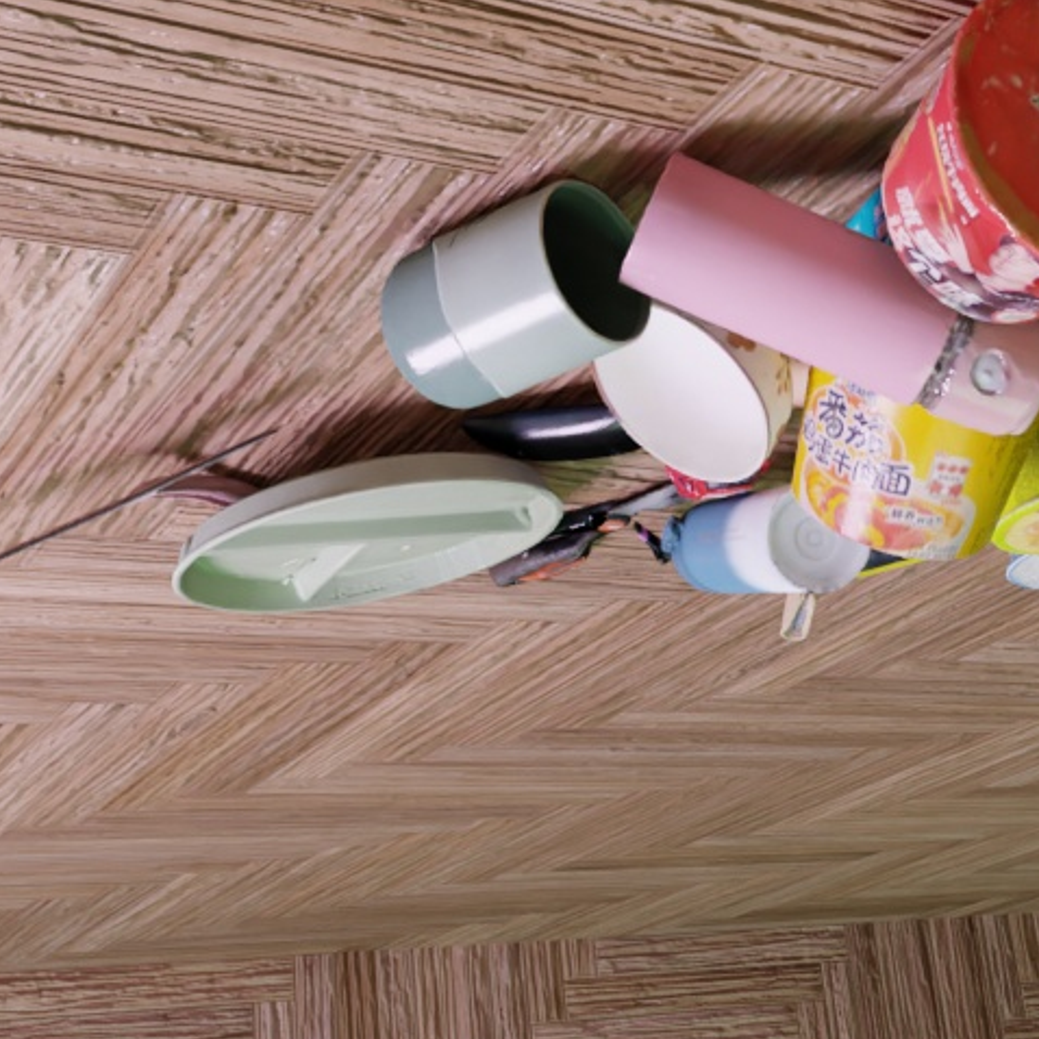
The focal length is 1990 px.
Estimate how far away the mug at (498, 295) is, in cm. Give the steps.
Opposite edges: (384, 345), (634, 229)
True size parallel to the image plane: about 13.0 cm
Size in the image = sqrt((634 - 384)^2 + (345 - 229)^2) = 276 px
Depth = focal length * true size / size in the image = 1990 * 13.0 / 276 = 93.7 cm
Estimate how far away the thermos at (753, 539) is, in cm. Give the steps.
Opposite edges: (663, 551), (867, 547)
True size parallel to the image plane: about 12.5 cm
Size in the image = sqrt((867 - 663)^2 + (551 - 547)^2) = 204 px
Depth = focal length * true size / size in the image = 1990 * 12.5 / 204 = 121.9 cm
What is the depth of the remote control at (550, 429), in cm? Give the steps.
Opposite edges: (470, 439), (624, 429)
True size parallel to the image plane: about 8.9 cm
Size in the image = sqrt((624 - 470)^2 + (439 - 429)^2) = 154 px
Depth = focal length * true size / size in the image = 1990 * 8.9 / 154 = 115.0 cm
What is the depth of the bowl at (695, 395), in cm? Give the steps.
Opposite edges: (592, 365), (778, 442)
True size parallel to the image plane: about 10.4 cm
Size in the image = sqrt((778 - 592)^2 + (442 - 365)^2) = 201 px
Depth = focal length * true size / size in the image = 1990 * 10.4 / 201 = 103.0 cm
